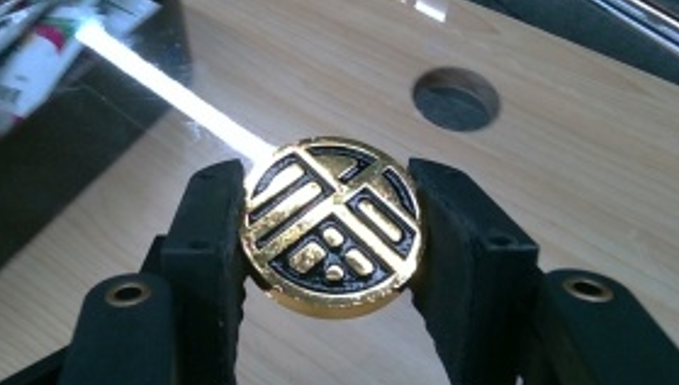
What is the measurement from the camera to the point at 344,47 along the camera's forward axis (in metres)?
0.324

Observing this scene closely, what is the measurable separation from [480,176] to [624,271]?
0.075 metres

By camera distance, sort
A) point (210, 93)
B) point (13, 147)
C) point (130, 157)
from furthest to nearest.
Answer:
point (210, 93) → point (130, 157) → point (13, 147)

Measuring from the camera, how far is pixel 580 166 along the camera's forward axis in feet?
0.948

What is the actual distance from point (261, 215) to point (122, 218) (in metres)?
0.179

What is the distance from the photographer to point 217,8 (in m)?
0.335

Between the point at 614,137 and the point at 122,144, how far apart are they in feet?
0.861

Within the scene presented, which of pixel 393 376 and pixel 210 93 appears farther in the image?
pixel 210 93

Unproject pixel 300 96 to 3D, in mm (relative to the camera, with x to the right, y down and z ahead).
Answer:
(-23, -55, 299)

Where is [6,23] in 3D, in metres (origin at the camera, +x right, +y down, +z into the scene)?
(-0.167, -0.085, 0.243)

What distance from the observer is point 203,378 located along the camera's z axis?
0.074 m

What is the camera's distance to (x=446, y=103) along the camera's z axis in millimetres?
306

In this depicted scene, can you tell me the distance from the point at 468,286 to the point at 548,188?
22.0 centimetres

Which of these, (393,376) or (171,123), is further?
(171,123)

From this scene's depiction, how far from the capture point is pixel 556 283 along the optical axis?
7.4 cm

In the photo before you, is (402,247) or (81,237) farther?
(81,237)

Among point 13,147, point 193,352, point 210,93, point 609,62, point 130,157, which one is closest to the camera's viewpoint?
point 193,352

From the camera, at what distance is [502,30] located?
34.3cm

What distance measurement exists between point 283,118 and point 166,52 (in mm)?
71

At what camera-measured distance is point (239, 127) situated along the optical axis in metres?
0.283

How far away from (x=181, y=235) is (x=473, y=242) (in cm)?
4.2

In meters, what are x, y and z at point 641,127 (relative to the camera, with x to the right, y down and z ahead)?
(0.164, -0.036, 0.308)

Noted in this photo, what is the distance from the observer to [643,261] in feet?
0.862
